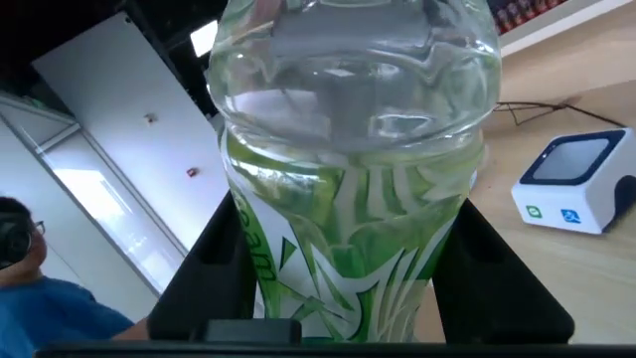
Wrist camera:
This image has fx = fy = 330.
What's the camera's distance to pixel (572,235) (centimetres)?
Approximately 35.9 cm.
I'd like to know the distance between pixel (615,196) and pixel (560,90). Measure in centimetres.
It's about 45.6 cm.
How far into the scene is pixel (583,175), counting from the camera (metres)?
Somewhere near 0.337 m.
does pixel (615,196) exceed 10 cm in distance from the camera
yes
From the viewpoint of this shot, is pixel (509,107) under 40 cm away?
no
